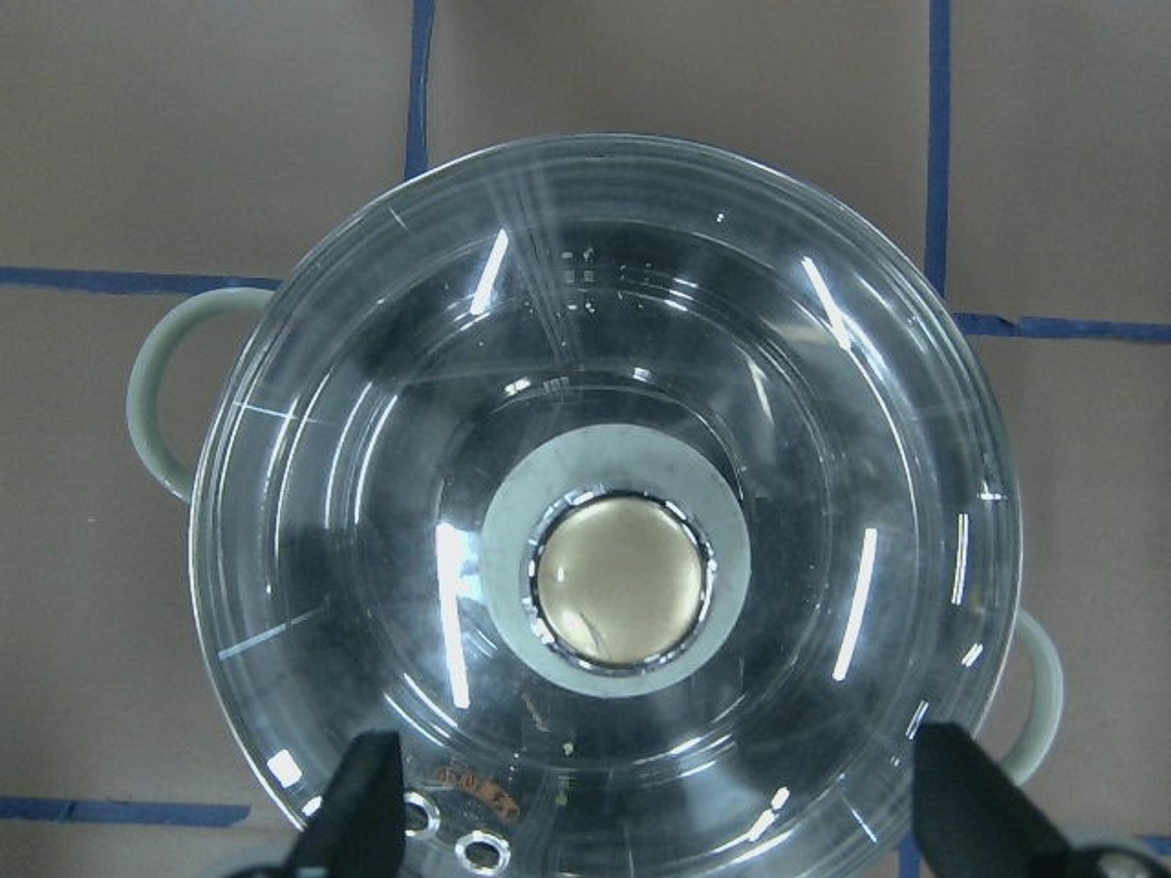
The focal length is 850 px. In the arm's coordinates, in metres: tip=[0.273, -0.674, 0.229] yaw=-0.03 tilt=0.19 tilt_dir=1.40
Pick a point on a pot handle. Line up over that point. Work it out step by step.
Pot handle: pixel (1027, 754)
Spot straight below the gripper: (636, 700)
Gap right in the picture ~ 0.127 m
Gap up in the picture ~ -0.035 m
Picture right, in the arm's axes = (cos(yaw), sin(yaw)) = (cos(-0.03), sin(-0.03)) = (1.000, -0.030)
Picture up, in the arm's axes = (-sin(yaw), cos(yaw)) = (0.030, 1.000)
Move = gap right * picture right + gap up * picture up = 0.127 * (1.000, -0.030) + (-0.035) * (0.030, 1.000) = (0.126, -0.039) m
Target = tip + move = (0.273, -0.674) + (0.126, -0.039) = (0.399, -0.713) m
Distance to move = sqrt(0.126**2 + (-0.039)**2) = 0.132 m
Lined up before the move (within 0.02 m)? 0.132 >= 0.02, so no
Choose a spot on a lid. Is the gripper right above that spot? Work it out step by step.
Lid: pixel (608, 489)
Spot straight below the gripper: (636, 700)
Gap right in the picture ~ -0.005 m
Gap up in the picture ~ 0.049 m
Picture right, in the arm's axes = (cos(yaw), sin(yaw)) = (cos(-0.03), sin(-0.03)) = (1.000, -0.030)
Picture up, in the arm's axes = (-sin(yaw), cos(yaw)) = (0.030, 1.000)
Move = gap right * picture right + gap up * picture up = -0.005 * (1.000, -0.030) + 0.049 * (0.030, 1.000) = (-0.004, 0.049) m
Target = tip + move = (0.273, -0.674) + (-0.004, 0.049) = (0.269, -0.625) m
Distance to move = sqrt((-0.004)**2 + 0.049**2) = 0.049 m
Lined up (within 0.02 m)? 0.049 >= 0.02, so no
